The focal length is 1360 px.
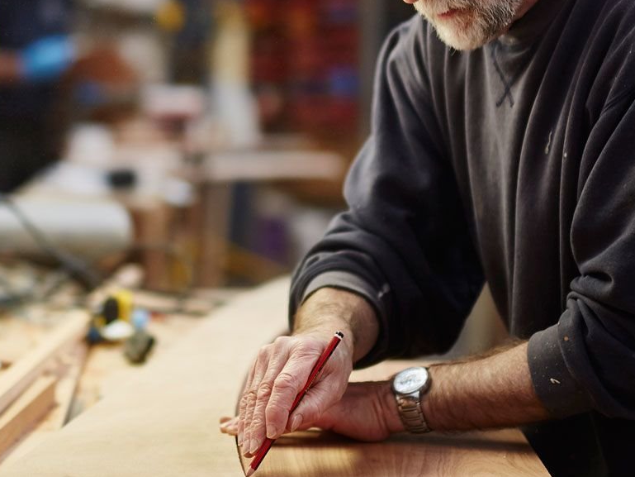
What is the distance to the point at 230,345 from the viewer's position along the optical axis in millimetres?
2323

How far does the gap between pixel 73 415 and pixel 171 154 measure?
4.33m

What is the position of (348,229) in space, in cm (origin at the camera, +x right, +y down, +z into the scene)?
(5, -1, 215)

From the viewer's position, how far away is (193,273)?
18.8 feet

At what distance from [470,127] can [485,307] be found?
1.93 metres

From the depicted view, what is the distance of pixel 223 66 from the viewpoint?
769 cm

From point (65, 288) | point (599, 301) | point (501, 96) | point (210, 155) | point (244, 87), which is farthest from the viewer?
point (244, 87)

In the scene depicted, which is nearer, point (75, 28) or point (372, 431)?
point (372, 431)

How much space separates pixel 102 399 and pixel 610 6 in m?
0.90

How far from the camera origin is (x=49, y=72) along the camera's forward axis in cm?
655

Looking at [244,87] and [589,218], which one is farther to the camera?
[244,87]

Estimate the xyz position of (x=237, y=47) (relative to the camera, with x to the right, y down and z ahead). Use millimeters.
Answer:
(-460, -1095, 7754)

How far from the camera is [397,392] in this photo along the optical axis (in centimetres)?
178

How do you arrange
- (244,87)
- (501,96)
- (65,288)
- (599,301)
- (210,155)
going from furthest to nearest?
(244,87), (210,155), (65,288), (501,96), (599,301)

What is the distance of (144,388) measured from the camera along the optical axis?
79.8 inches

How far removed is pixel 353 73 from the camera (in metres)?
10.2

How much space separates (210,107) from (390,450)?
579cm

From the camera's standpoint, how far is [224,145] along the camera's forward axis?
270 inches

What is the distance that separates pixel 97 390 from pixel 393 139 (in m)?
0.63

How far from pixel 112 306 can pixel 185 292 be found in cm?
43

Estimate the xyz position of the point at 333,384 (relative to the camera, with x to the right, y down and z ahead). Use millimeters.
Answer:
(20, 190, 1792)

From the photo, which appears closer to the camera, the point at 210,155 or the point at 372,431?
the point at 372,431

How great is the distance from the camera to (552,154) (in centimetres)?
182
